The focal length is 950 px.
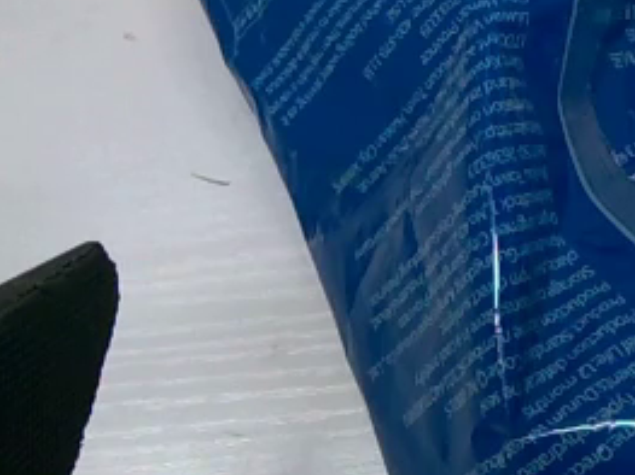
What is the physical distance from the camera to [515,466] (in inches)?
6.52

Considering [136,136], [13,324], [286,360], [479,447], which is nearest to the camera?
[13,324]

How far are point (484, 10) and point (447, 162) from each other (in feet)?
0.104

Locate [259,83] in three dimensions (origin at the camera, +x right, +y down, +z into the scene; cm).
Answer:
(-1.4, -3.9, 24.0)

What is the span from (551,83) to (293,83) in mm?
67

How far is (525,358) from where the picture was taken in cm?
17.0

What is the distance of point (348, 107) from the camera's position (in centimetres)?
21.8

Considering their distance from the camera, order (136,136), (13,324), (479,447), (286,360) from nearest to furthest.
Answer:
(13,324) < (479,447) < (286,360) < (136,136)

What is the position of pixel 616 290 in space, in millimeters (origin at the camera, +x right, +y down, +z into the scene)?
(56, 10, 175)

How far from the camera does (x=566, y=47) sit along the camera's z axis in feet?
0.633

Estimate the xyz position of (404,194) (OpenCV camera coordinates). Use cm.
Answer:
(1.9, -0.9, 20.2)

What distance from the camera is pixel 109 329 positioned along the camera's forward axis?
6.06 inches

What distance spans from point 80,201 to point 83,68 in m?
0.044

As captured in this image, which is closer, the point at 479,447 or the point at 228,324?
the point at 479,447

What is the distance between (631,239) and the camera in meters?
0.183

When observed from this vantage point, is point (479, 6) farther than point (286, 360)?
No

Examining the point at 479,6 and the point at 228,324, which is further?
the point at 228,324

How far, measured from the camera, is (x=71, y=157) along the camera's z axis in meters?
0.275

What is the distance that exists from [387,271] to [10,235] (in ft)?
0.380

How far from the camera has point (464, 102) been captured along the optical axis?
184 millimetres

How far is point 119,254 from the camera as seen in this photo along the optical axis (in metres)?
0.260

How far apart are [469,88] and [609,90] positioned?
4.3 cm
